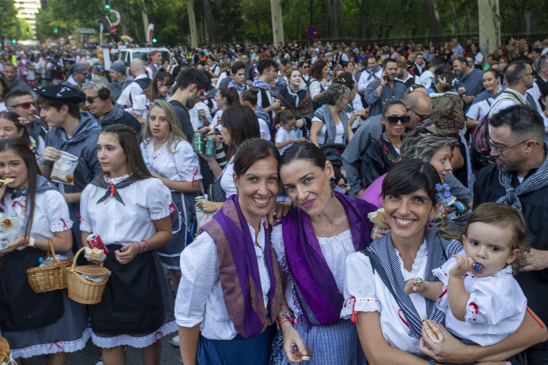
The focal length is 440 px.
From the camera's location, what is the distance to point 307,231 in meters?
2.48

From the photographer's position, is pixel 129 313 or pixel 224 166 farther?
pixel 224 166

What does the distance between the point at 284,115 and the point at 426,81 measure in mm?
4328

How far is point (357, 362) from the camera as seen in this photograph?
2.61 metres

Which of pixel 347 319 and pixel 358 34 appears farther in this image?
pixel 358 34

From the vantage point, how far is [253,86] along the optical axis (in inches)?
299

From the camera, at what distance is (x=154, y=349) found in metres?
3.58

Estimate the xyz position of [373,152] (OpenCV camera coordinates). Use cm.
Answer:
(95, -29, 421)

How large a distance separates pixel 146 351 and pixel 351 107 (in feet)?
18.5

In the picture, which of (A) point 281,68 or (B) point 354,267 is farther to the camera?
(A) point 281,68

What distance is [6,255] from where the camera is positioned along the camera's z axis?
10.8ft

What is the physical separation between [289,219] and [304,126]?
16.6 feet

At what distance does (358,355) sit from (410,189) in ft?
3.50

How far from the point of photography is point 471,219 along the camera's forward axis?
7.62 ft

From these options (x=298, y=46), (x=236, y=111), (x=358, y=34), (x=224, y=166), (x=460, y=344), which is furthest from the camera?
(x=358, y=34)

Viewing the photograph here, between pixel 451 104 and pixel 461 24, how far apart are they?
56.2 meters

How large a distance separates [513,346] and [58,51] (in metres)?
65.1

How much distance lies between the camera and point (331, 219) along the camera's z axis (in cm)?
257

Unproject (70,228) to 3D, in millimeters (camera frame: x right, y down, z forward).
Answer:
(-1582, 359, 3445)

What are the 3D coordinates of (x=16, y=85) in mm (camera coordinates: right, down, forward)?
(-5317, -2000, 9117)

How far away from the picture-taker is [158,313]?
136 inches

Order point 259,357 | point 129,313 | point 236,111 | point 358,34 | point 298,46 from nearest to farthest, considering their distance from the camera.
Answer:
point 259,357, point 129,313, point 236,111, point 298,46, point 358,34

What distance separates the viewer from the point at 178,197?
4438 millimetres
